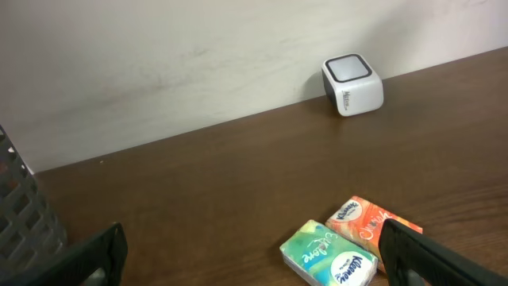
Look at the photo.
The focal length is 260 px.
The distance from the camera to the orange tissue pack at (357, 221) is 26.3 cm.
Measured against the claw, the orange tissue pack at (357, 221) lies right.
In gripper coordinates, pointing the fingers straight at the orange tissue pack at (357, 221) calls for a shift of 10.7 cm right and 11.5 cm down.
